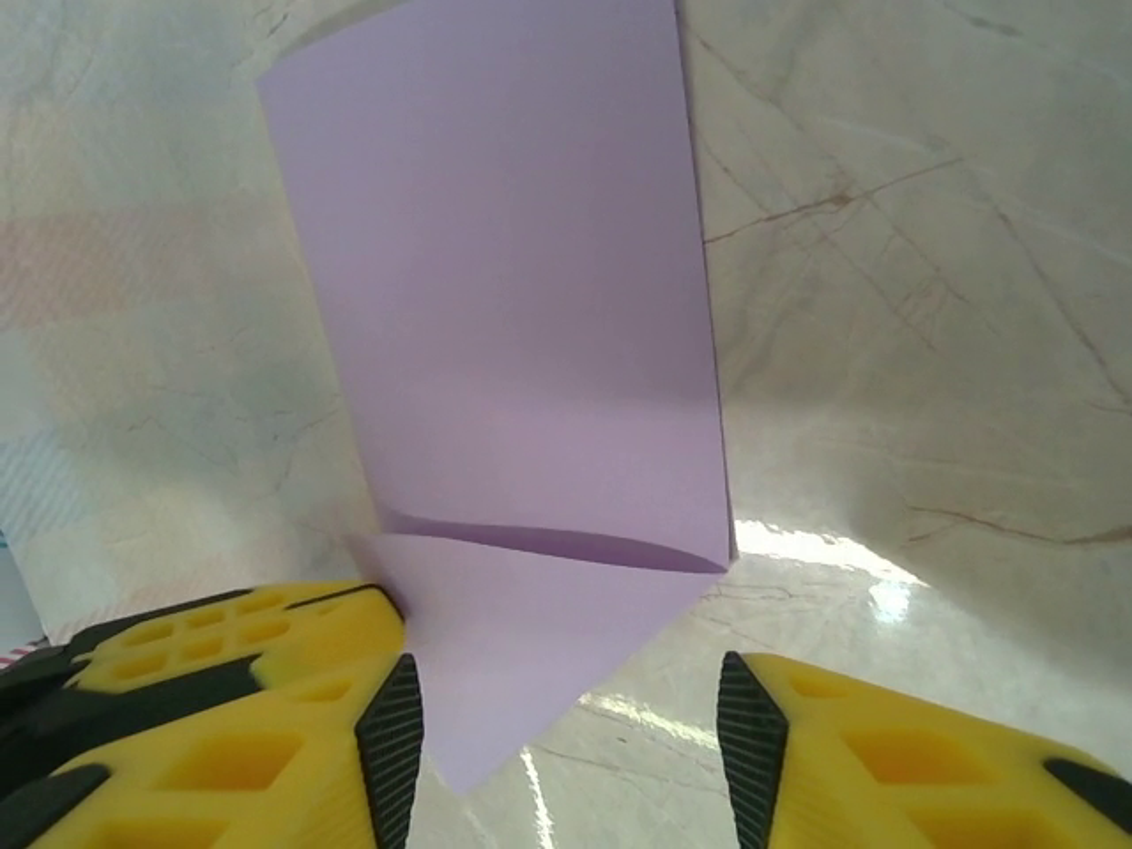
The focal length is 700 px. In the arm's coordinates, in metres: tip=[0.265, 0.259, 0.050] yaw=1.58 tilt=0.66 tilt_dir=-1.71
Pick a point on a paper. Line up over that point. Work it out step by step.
Paper: pixel (485, 158)
Spot straight below the gripper: (709, 555)
Error right in the image ≈ -0.047 m
Error up in the image ≈ 0.066 m
Image right, in the arm's axes = (cos(yaw), sin(yaw)) = (cos(1.58), sin(1.58)) = (-0.009, 1.000)
Image up, in the arm's axes = (-sin(yaw), cos(yaw)) = (-1.000, -0.009)
Move = error right × image right + error up × image up = -0.047 × (-0.009, 1.000) + 0.066 × (-1.000, -0.009) = (-0.066, -0.048) m
Goal = tip + move = (0.265, 0.259) + (-0.066, -0.048) = (0.199, 0.211) m
Distance to move = √((-0.066)² + (-0.048)²) = 0.082 m
Already lined up (within 0.02 m)? 0.082 ≥ 0.02, so no
